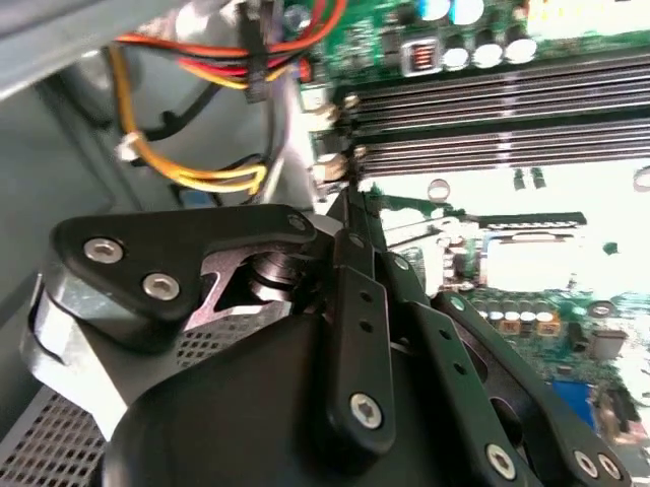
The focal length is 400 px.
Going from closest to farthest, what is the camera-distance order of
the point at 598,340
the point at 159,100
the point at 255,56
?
1. the point at 255,56
2. the point at 159,100
3. the point at 598,340

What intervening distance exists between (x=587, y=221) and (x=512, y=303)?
51 millimetres

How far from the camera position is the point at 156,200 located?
0.671 feet

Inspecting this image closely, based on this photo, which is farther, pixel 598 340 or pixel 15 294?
pixel 598 340

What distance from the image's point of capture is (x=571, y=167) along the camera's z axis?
0.14 metres

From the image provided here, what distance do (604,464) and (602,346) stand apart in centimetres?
14.4

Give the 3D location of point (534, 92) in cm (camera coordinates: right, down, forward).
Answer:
(6.7, -4.7, 12.6)

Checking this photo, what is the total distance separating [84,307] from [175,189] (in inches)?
5.33

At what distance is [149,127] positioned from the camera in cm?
17.2

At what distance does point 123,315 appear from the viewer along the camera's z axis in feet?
0.23

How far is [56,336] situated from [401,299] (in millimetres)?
78

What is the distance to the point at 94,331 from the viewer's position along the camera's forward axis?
0.07 metres

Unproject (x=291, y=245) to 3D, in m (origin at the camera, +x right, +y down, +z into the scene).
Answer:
(-0.009, 0.001, 0.110)

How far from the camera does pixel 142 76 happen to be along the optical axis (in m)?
0.16

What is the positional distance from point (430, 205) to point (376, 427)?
113mm

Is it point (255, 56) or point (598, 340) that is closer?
point (255, 56)

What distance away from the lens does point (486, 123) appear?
0.446ft

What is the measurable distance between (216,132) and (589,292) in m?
0.18

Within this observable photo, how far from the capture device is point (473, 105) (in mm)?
132

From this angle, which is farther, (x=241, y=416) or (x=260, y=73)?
(x=260, y=73)

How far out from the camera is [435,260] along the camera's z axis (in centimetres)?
17.9

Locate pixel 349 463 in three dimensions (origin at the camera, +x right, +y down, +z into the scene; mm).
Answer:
(4, 34, 62)

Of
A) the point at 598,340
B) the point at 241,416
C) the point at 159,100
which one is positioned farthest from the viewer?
the point at 598,340
